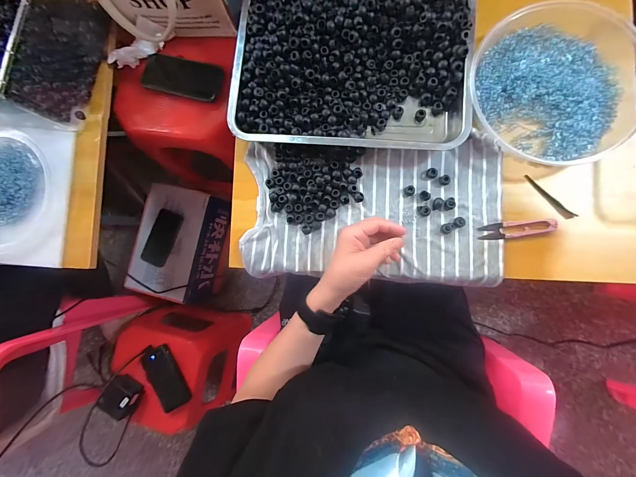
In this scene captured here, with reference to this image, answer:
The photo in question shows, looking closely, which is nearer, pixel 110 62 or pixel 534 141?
pixel 534 141

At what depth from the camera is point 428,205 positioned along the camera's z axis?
41.9 cm

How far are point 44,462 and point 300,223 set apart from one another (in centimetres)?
139.2

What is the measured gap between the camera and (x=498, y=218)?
1.326 ft

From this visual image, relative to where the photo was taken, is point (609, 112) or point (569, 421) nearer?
point (609, 112)

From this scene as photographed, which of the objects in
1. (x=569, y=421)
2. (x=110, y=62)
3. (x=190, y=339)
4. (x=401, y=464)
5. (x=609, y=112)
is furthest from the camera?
(x=569, y=421)

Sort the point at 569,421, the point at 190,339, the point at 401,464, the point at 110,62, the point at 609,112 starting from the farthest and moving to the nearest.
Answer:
the point at 569,421 → the point at 190,339 → the point at 110,62 → the point at 609,112 → the point at 401,464

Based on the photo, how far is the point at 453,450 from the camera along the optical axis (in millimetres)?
404

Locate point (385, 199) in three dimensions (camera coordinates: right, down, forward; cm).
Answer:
(10.3, -5.9, 42.7)

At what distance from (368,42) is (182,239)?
69.5 centimetres

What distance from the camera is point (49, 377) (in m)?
0.649

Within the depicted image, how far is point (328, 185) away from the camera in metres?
0.430

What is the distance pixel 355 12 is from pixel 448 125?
8.29 inches

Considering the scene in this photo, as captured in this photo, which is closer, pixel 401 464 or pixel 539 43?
pixel 401 464

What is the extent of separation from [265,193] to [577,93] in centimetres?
46.3

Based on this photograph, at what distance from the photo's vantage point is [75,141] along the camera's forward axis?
20.90 inches

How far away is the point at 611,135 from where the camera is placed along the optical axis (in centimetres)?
39.1

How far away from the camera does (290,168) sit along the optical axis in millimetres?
434

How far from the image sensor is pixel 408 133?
0.426 m

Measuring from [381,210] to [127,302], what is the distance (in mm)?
865

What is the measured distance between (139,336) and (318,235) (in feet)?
2.049

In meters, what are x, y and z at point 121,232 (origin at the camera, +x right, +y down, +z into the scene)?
(-0.732, -0.021, 1.045)

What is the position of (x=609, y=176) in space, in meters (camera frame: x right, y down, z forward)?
(0.415, -0.088, 0.398)
